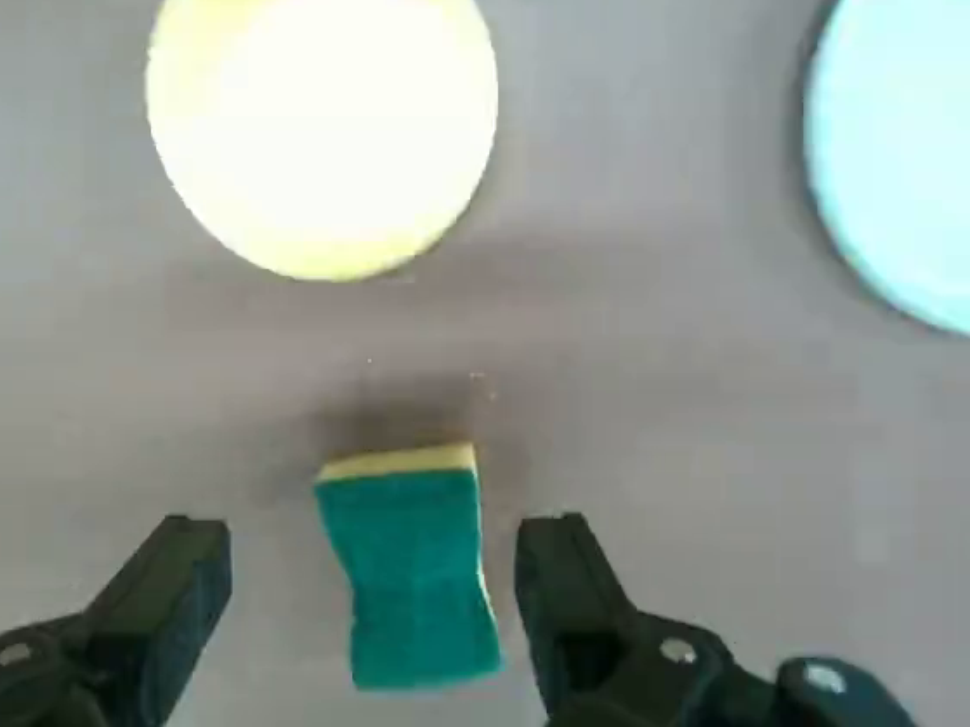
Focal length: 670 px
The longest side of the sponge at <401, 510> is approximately 9.7 cm.
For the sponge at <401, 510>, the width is 5.2 cm.
